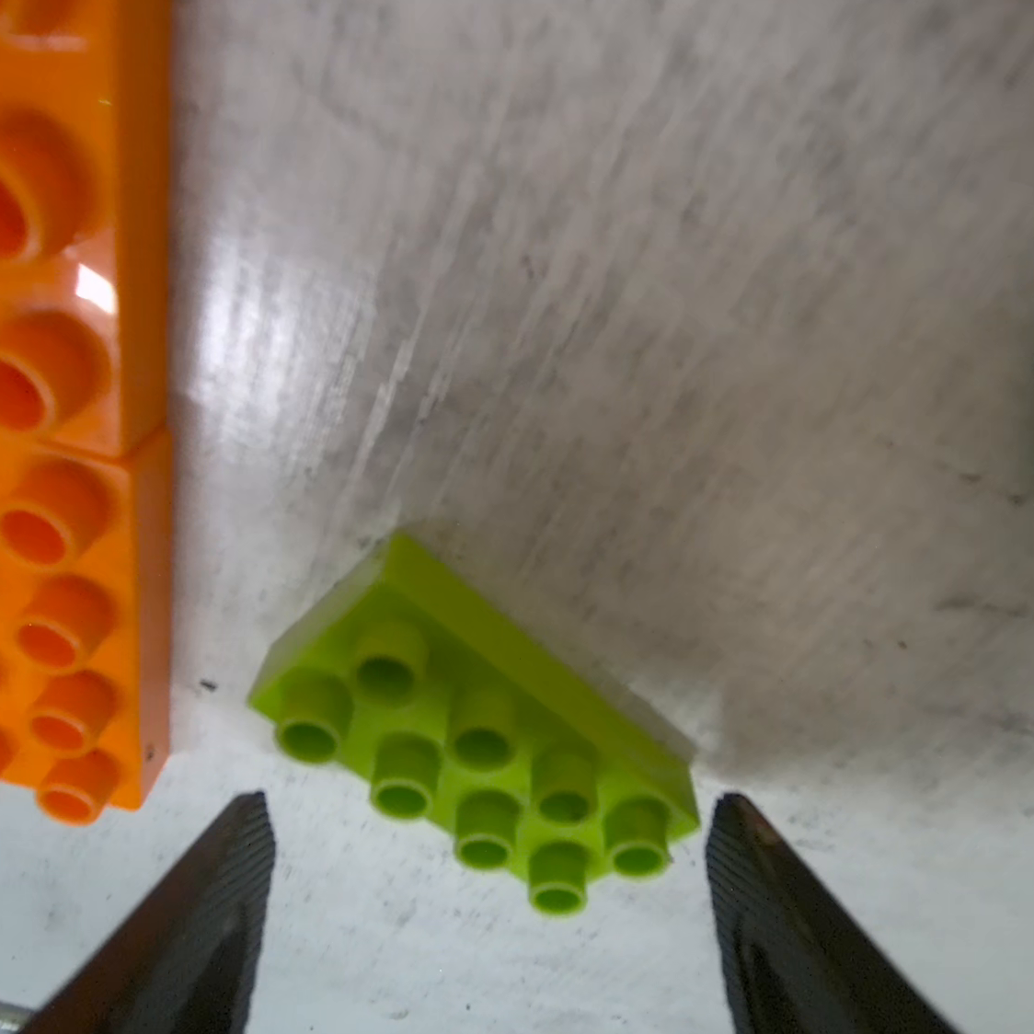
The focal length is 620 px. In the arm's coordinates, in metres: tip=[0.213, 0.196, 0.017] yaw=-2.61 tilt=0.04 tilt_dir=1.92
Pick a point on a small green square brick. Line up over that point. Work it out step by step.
Small green square brick: pixel (403, 686)
Spot straight below the gripper: (482, 842)
Error right in the picture ≈ -0.010 m
Error up in the picture ≈ 0.030 m
Picture right, in the arm's axes = (cos(yaw), sin(yaw)) = (cos(-2.61), sin(-2.61)) = (-0.862, -0.507)
Picture up, in the arm's axes = (-sin(yaw), cos(yaw)) = (0.507, -0.862)
Move = error right · picture right + error up · picture up = -0.010 · (-0.862, -0.507) + 0.030 · (0.507, -0.862) = (0.024, -0.021) m
New position = tip + move = (0.213, 0.196) + (0.024, -0.021) = (0.237, 0.175) m
Length of the move = √(0.024² + (-0.021)²) = 0.032 m
Lined up before moving (within 0.02 m)? 0.032 ≥ 0.02, so no
